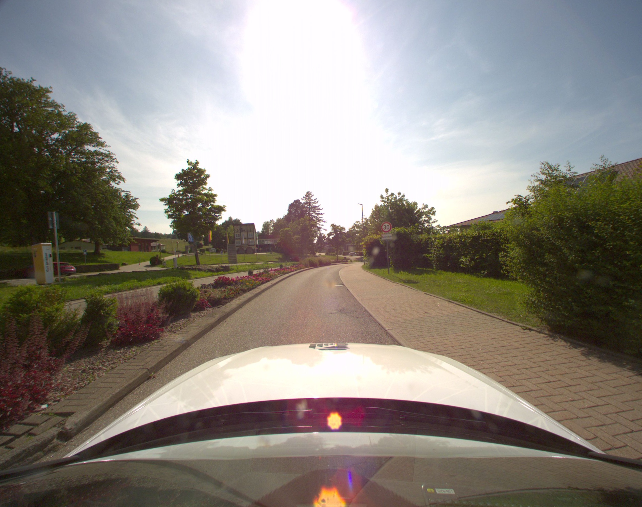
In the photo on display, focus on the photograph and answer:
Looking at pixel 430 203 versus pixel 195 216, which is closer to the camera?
pixel 195 216

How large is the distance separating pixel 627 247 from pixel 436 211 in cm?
2541

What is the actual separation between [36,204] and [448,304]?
132 feet

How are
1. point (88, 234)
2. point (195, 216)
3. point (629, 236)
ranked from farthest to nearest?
point (88, 234)
point (195, 216)
point (629, 236)

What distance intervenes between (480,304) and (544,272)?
2238mm

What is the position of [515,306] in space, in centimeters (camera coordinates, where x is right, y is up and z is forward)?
(368, -103, 467)

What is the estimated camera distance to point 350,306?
6.94m

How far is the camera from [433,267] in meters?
16.8

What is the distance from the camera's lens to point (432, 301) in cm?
652

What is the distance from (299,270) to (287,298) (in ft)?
49.4

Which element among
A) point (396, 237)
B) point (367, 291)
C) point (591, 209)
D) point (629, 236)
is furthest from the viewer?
point (396, 237)

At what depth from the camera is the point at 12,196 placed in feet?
73.6

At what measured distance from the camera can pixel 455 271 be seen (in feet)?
45.0

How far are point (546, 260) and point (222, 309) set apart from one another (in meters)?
6.88

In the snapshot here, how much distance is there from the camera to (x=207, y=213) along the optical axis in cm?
2448

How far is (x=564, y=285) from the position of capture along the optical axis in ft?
11.2

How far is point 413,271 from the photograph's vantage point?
1391cm

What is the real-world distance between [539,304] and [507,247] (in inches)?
38.8

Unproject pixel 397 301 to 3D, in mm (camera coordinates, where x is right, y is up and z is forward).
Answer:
(2096, -1419, 6971)

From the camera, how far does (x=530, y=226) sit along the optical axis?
3814 mm

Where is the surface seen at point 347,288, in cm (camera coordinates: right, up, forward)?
(99, -158, 1054)

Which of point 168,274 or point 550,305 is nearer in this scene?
point 550,305
